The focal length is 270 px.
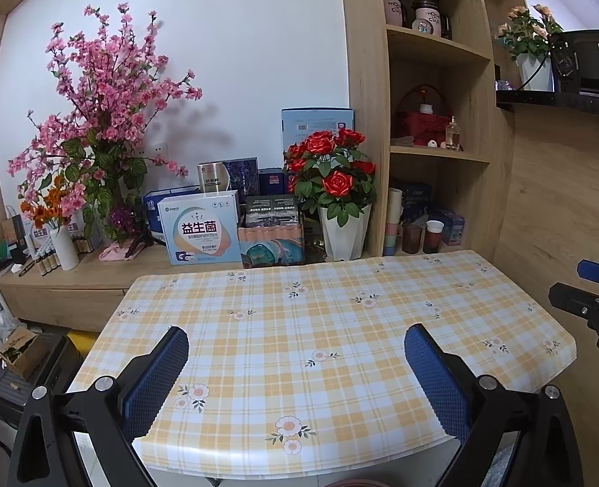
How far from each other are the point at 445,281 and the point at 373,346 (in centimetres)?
35.4

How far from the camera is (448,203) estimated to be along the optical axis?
3.374 feet

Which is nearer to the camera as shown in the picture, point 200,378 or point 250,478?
point 250,478

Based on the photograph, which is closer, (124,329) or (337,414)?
(337,414)

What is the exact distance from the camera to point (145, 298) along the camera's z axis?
660mm

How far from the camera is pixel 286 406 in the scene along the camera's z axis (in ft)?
1.263

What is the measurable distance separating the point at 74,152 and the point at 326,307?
102.6 cm

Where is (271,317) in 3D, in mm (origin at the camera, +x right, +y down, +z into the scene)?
(-64, 171, 600)

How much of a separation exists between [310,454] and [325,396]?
0.371 ft

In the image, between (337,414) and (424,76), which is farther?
(424,76)

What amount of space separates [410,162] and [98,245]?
4.983 feet

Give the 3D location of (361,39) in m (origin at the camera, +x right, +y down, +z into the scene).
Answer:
(0.214, -0.695, 0.705)

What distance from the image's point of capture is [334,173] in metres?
0.723

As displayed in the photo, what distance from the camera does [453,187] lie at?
973 millimetres

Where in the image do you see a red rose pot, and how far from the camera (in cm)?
[335,187], 69.5 cm

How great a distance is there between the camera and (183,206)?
2.677 feet

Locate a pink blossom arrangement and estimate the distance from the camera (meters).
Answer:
(100, 125), 0.705 meters

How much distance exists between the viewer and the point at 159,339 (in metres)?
0.521

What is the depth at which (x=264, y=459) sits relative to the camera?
29.7cm
